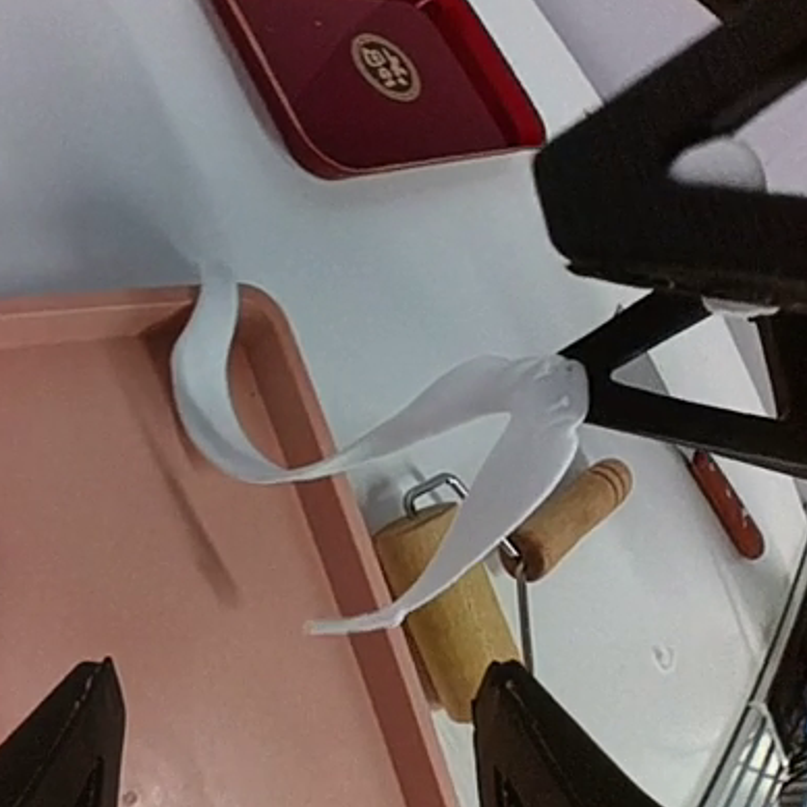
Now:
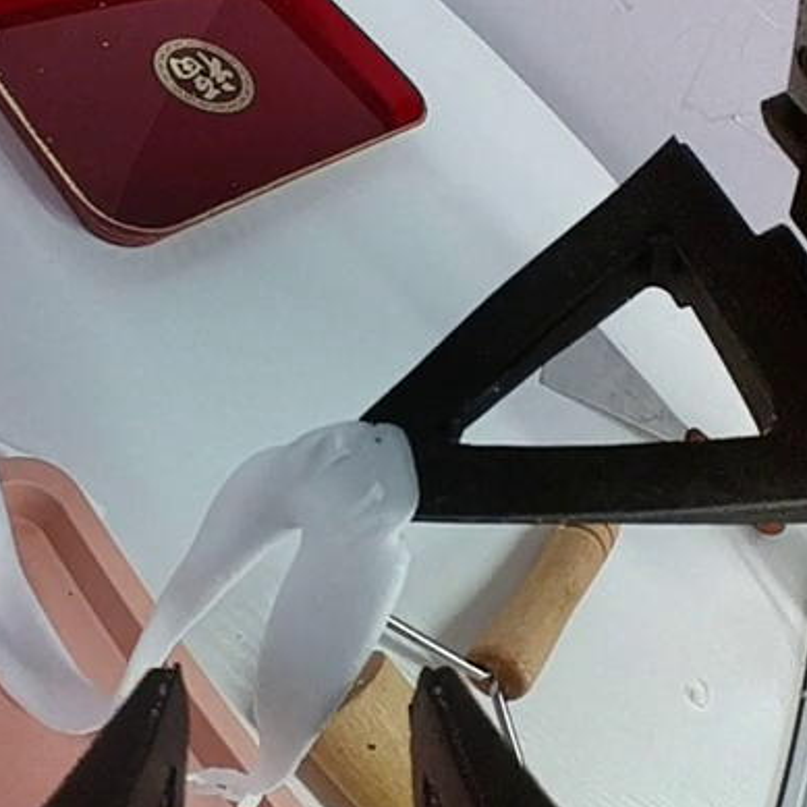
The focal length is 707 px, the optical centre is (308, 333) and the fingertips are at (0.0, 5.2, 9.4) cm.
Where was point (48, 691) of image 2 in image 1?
[229, 453]
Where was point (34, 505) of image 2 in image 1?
[251, 322]
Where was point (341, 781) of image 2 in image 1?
[417, 624]
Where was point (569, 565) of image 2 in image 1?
[590, 497]
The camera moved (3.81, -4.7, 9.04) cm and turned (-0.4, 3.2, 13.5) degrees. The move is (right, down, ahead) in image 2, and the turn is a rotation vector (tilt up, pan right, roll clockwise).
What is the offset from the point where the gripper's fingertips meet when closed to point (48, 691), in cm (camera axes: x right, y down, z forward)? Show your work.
Match in image 1: (229, 453)
Lens distortion: too large to triangulate
Estimated depth ≈ 16.6 cm
Right of the camera ≈ -7.0 cm
Down from the camera ≈ 9.7 cm
From the fingertips = (right, down, depth) - fingertips = (-7.0, 9.7, 16.6) - (0.0, 5.2, 9.4) = (-7.0, 4.5, 7.2) cm
Would the fingertips close on that exact spot? no
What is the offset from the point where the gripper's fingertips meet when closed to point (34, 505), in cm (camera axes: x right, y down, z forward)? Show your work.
Match in image 1: (251, 322)
Lens distortion: too large to triangulate
Estimated depth ≈ 18.5 cm
Right of the camera ≈ -7.7 cm
Down from the camera ≈ 4.8 cm
From the fingertips = (right, down, depth) - fingertips = (-7.7, 4.8, 18.5) - (0.0, 5.2, 9.4) = (-7.7, -0.4, 9.1) cm
Would the fingertips close on that exact spot? no
